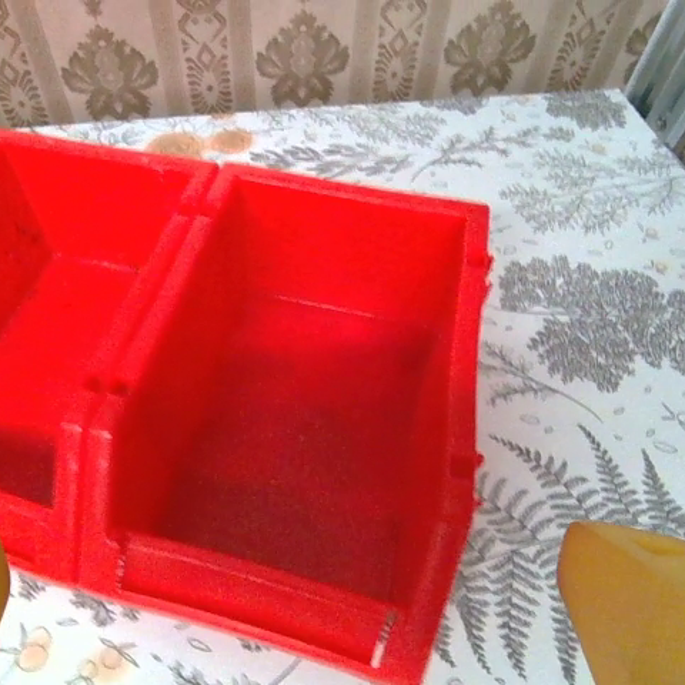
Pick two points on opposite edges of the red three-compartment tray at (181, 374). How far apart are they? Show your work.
Physical size ≈ 18.3 cm
Edges: (98, 591), (170, 158)
Apparent size = √((170 − 98)² + (591 − 158)²) = 439 px
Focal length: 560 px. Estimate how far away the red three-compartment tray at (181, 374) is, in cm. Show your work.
Depth = focal length × physical size / apparent size = 560 × 18.3 / 439 = 23.3 cm
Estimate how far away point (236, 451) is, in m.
0.26
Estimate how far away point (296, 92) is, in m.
0.43
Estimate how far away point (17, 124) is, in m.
0.43
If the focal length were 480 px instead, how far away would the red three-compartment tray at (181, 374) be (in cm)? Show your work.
Depth = focal length × physical size / apparent size = 480 × 18.3 / 439 = 20.0 cm
